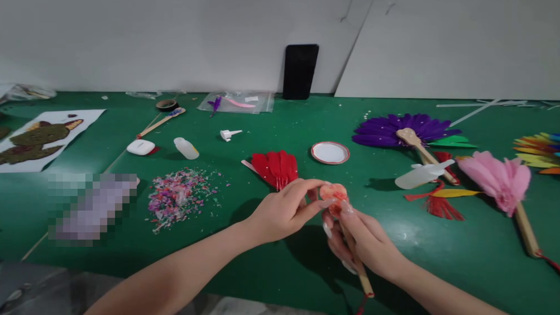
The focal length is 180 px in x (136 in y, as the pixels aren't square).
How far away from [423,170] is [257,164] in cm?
25.9

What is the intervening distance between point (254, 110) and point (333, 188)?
1.233 ft

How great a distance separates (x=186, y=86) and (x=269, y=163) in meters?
0.458

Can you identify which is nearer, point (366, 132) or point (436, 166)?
point (436, 166)

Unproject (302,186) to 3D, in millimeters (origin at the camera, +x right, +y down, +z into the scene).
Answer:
(26, 46, 212)

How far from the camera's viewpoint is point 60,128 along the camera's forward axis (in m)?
0.424

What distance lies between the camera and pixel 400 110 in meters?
0.497

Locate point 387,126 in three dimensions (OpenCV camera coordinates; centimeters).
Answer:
(22.9, -9.0, 41.5)

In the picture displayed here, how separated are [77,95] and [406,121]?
1014 millimetres

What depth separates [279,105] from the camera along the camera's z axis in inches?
20.10

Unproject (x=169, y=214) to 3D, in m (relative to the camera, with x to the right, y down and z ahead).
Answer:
(-0.187, 0.129, 0.277)

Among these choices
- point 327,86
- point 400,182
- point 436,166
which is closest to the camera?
point 436,166

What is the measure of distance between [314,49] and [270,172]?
0.388 m

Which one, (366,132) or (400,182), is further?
(366,132)

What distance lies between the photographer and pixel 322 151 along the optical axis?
37.5 centimetres

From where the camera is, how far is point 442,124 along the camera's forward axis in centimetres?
41.5

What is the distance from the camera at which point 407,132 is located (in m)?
0.390

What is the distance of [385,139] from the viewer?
0.399 m

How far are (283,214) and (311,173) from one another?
0.517 feet

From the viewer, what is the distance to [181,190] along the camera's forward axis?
30.3 centimetres

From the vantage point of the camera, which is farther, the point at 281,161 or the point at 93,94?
the point at 93,94

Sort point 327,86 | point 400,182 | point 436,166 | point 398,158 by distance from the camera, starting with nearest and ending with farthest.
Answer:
point 436,166, point 400,182, point 398,158, point 327,86

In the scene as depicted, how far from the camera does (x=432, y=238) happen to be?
27.9 centimetres
